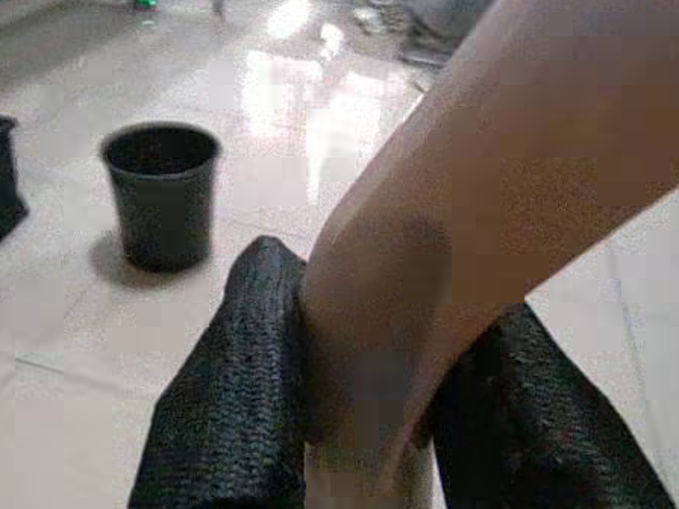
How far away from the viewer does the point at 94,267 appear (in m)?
1.19

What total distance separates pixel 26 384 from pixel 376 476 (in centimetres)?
101.8

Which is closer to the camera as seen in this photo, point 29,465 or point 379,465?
point 379,465

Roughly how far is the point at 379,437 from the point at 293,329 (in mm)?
18

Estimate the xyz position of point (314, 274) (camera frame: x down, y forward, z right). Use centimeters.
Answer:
(0.2, 7.5, -0.3)

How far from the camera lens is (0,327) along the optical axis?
3.411 feet

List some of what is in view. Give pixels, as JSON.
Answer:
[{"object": "tan handle", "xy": [534, 156]}]

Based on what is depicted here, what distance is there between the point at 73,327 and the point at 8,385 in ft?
0.47

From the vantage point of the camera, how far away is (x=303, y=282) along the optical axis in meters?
0.08

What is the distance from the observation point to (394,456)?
0.08 metres

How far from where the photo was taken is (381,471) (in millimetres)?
81

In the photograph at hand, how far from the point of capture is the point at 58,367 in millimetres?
987

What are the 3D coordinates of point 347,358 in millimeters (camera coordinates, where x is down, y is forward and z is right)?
(12, 73, 1)

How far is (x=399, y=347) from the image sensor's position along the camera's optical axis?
69mm

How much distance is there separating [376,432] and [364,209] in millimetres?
28

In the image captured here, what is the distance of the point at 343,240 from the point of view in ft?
0.23
